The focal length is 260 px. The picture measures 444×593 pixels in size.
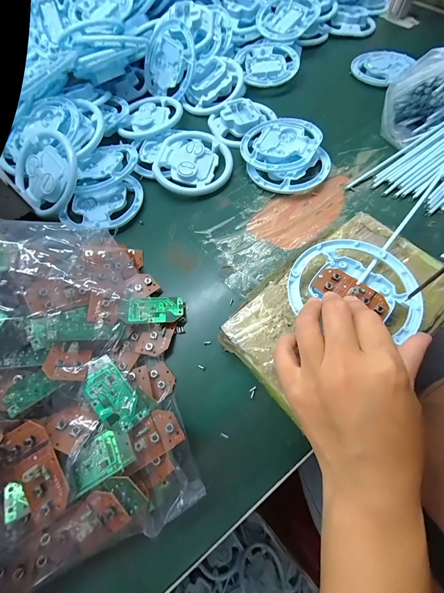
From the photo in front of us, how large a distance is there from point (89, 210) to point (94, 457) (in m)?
0.276

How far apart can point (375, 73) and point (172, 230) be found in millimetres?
441

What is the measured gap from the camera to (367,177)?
32.9 centimetres

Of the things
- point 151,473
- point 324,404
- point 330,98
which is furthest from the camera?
point 330,98

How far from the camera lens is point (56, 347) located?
0.680ft

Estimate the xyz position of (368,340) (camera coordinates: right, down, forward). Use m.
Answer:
(0.090, 0.027, 0.157)

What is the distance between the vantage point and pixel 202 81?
1.289 ft

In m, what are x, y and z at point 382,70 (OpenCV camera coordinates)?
(0.272, -0.383, 0.434)

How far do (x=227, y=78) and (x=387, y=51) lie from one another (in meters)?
0.297

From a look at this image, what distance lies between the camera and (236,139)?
377mm

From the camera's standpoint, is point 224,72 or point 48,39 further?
point 48,39

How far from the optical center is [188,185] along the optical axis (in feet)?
1.092

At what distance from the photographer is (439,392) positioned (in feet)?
0.879

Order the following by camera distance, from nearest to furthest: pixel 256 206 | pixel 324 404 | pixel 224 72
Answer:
1. pixel 324 404
2. pixel 256 206
3. pixel 224 72

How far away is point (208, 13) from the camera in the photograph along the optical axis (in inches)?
16.22

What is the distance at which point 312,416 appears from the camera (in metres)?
0.162

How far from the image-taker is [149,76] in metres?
0.424

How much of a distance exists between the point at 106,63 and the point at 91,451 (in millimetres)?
484

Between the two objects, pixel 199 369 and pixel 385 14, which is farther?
pixel 385 14

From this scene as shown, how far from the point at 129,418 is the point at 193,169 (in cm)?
29.3

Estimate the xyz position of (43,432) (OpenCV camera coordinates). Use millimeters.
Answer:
(-121, 92, 173)

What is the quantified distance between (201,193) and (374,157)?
0.243 metres
